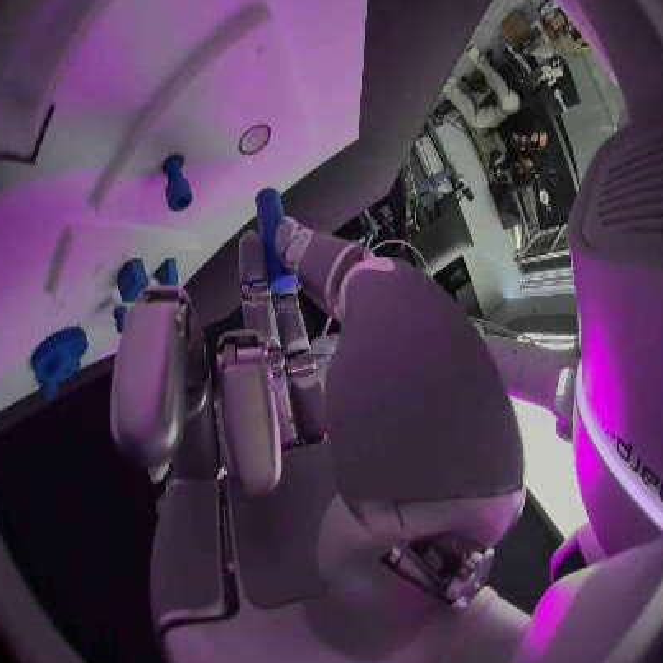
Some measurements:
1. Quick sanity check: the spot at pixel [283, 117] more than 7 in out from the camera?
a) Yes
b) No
b)
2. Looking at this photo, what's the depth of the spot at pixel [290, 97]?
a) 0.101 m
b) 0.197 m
a)
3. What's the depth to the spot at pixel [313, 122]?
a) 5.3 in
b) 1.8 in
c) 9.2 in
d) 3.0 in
a)
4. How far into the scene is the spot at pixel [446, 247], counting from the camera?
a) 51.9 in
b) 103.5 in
a)
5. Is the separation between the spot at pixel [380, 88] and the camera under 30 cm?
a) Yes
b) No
a)
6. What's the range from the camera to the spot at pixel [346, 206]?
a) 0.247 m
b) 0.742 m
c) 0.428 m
c)
